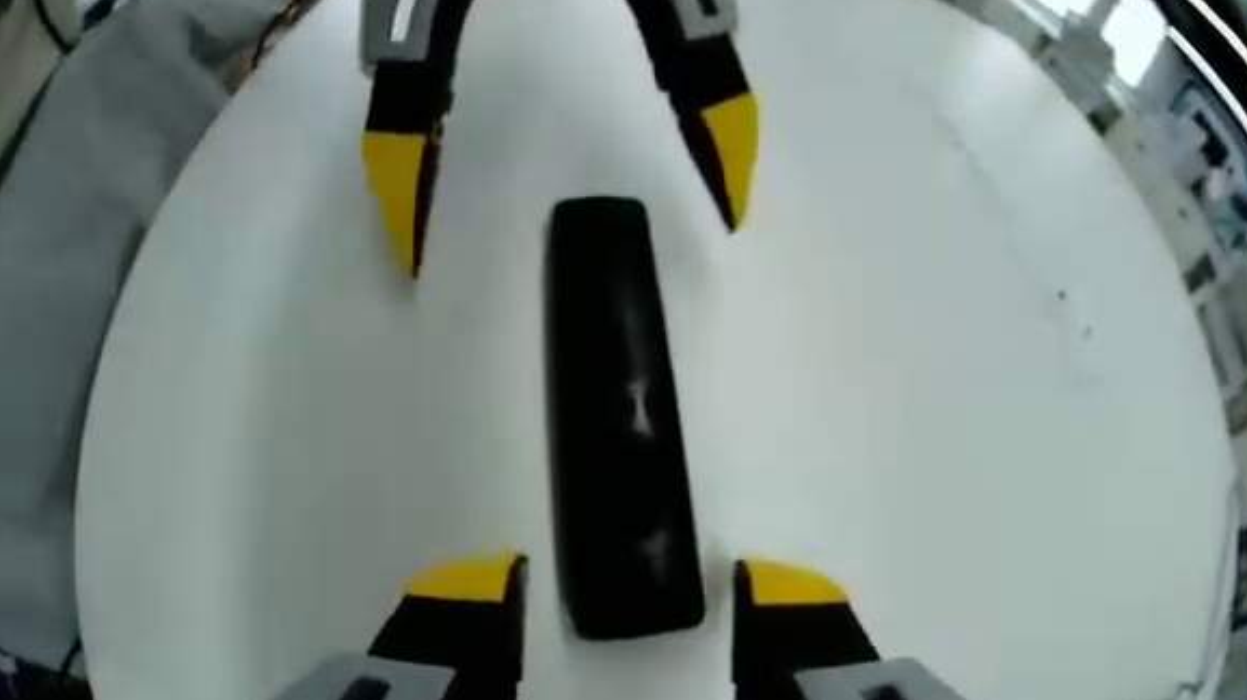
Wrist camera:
the white round table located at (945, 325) observed depth ... 174 millimeters
the black remote control observed depth ... 131 millimeters
width (the black remote control) ... 38 millimeters
